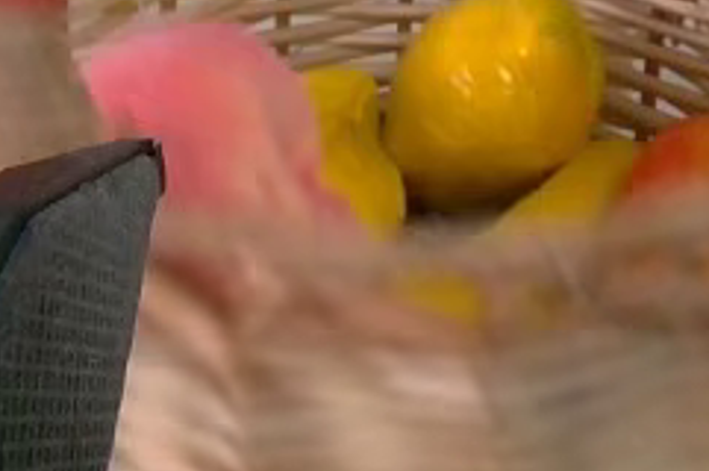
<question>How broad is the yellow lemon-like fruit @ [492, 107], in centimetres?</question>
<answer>about 5.6 centimetres</answer>
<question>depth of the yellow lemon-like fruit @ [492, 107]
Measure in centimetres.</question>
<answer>about 27.1 centimetres</answer>
